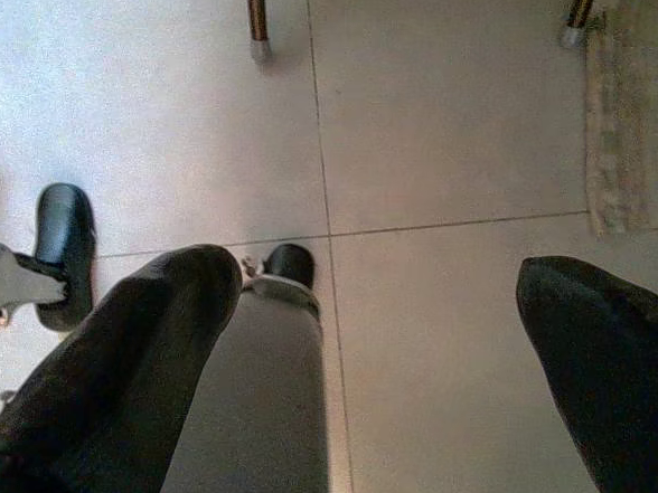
3D distance between pixel 597,39 and pixel 24,130:
789 millimetres
3D distance between pixel 360,266 and pixel 470,357:
202 millimetres
3D distance between pixel 71,85 and pixel 351,236:
429 millimetres
depth of pixel 597,274:
83 millimetres
measured depth of pixel 351,236:
618 millimetres
camera-to-pixel 360,266 distance:
621 millimetres
depth at pixel 71,85:
592 millimetres
